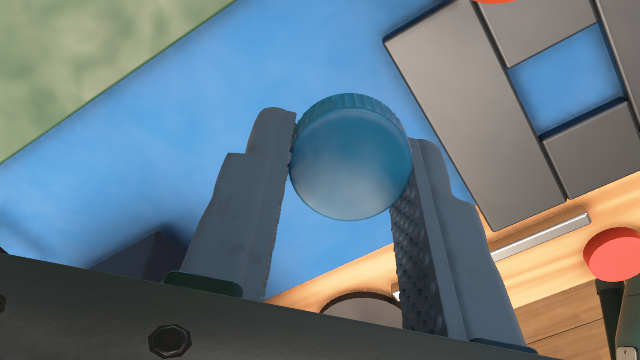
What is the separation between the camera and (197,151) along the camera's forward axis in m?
0.29

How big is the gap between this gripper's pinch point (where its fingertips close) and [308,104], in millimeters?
127

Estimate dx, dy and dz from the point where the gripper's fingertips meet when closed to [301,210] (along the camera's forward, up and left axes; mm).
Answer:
(159, -26, 18)

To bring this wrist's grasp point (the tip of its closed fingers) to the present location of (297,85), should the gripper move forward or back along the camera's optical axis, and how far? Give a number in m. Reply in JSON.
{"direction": "forward", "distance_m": 0.117}

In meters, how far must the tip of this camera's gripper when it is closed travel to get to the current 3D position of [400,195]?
0.03

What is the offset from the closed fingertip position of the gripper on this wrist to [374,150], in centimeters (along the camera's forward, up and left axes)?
(-2.3, -0.1, -0.7)

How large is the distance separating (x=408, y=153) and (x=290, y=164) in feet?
0.10

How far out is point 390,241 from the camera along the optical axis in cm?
32.1

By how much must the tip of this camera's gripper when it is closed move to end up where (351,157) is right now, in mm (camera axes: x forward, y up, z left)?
(-22, -2, -1)

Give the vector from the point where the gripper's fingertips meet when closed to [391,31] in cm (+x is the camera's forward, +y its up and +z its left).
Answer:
(10.0, 6.4, -2.8)

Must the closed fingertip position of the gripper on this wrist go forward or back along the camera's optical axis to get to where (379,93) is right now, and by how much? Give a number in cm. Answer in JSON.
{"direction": "forward", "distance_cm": 11.7}

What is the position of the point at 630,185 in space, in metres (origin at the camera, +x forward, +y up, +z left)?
(0.301, -0.003, -0.181)

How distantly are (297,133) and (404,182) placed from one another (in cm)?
3.0

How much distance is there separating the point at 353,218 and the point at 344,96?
3.2cm

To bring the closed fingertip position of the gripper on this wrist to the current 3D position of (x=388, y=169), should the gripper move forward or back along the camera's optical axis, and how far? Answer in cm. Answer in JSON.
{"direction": "back", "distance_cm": 2.1}

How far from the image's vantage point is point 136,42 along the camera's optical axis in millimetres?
247

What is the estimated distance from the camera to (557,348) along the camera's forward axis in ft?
4.75

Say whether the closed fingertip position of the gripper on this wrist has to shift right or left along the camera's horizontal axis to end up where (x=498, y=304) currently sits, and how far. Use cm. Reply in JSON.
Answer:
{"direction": "right", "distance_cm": 2.6}

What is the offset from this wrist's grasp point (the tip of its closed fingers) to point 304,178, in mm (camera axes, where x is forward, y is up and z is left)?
(-20, -7, 11)

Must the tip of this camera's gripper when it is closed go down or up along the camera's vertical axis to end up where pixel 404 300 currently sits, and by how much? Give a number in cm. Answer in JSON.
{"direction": "down", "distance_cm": 3.4}
